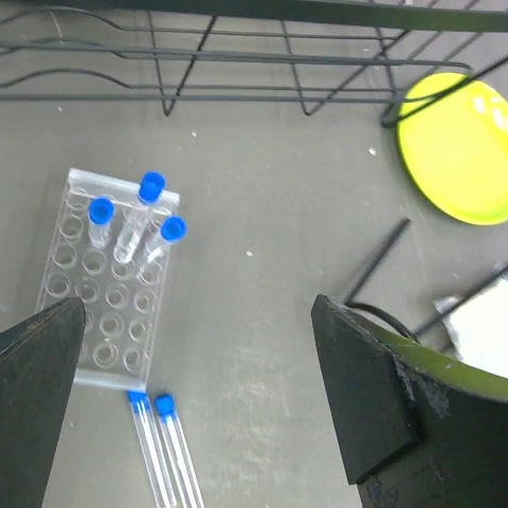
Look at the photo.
Horizontal direction for moving the blue cap at pixel (151,185) to the lime-green plate at pixel (461,145)? (left/right) right
Determine whether the gripper lies to the right or left of the blue-capped test tube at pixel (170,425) in image coordinates. right
Using the lime-green plate at pixel (461,145) as the baseline, is the blue cap at pixel (151,185) farther from the camera or closer to it? closer
If the robot picked up the blue-capped test tube, which way would it have to carry it in the image to reach the blue cap at pixel (151,185), down or up? up
To be placed on the lime-green plate at pixel (461,145), does the blue-capped test tube have to go down or up in the frame? up
